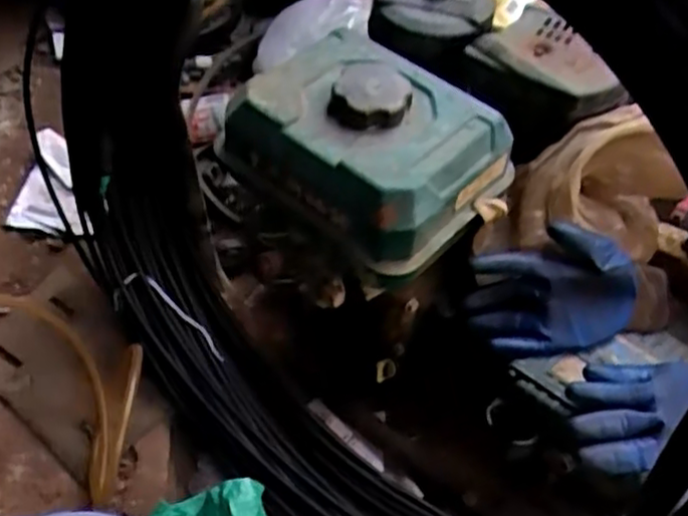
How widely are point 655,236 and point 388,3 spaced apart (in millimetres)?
367

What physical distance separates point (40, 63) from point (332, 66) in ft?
2.366

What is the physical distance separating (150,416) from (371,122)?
38.9 cm

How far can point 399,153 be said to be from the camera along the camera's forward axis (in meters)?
0.621

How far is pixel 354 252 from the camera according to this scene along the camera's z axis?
63.6cm

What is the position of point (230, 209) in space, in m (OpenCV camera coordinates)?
(-0.155, -0.067, 1.001)

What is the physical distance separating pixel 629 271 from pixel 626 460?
170 millimetres

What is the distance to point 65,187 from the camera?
101.9cm

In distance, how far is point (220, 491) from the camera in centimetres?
58.1

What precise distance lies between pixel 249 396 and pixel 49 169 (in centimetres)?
48.1

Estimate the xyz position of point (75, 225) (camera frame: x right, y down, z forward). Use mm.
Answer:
(-354, -43, 964)

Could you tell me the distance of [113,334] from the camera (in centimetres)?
78.9

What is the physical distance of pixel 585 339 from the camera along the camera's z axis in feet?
2.243

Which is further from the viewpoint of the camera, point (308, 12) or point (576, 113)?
point (308, 12)

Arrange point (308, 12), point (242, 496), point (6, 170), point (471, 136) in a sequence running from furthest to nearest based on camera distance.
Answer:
point (6, 170) > point (308, 12) > point (471, 136) > point (242, 496)

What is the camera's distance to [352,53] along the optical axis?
677mm

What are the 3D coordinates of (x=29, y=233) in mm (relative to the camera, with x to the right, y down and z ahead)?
(-414, -32, 962)

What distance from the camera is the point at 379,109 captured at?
2.072ft

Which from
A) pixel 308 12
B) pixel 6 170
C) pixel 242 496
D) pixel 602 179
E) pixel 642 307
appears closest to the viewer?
pixel 242 496

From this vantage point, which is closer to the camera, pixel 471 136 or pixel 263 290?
pixel 471 136

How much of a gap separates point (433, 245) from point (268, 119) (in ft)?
0.601

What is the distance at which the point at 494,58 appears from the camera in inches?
27.36
